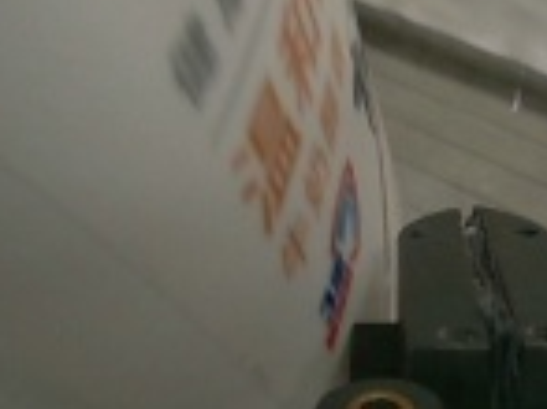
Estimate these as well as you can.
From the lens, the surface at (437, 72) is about 20.7 cm away.
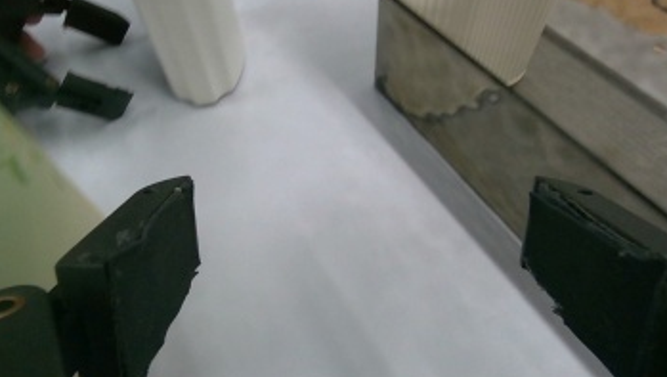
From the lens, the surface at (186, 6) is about 22.2 cm away.
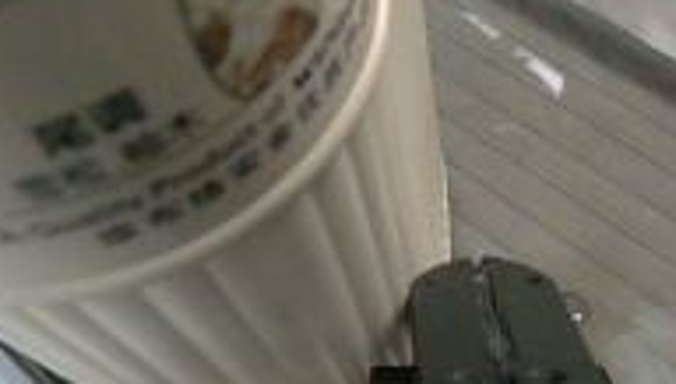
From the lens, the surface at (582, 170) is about 18.3 cm away.
